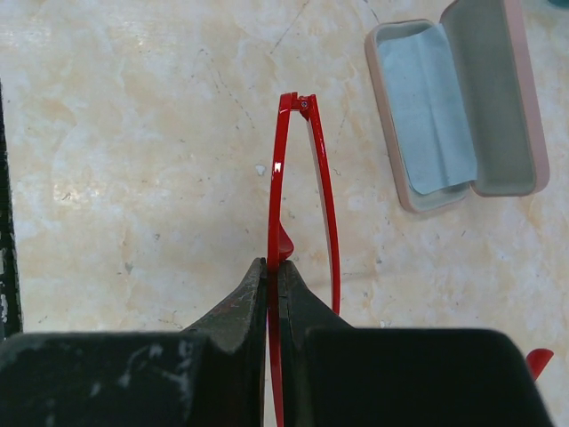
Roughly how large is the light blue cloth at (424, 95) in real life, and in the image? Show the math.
True size ≈ 13.6 cm
Edge pixels: (410, 36), (446, 187)
Size in pixels = √((446 - 410)² + (187 - 36)²) = 155 px
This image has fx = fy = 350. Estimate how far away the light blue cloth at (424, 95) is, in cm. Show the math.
Distance from the camera = focal length · true size / size in pixels = 350 · 13.6 / 155 = 30.7 cm
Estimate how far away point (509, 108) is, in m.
0.254
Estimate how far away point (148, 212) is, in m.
0.244
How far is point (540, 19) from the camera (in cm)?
36.3
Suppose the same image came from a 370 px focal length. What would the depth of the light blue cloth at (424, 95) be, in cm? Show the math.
Distance from the camera = focal length · true size / size in pixels = 370 · 13.6 / 155 = 32.5 cm
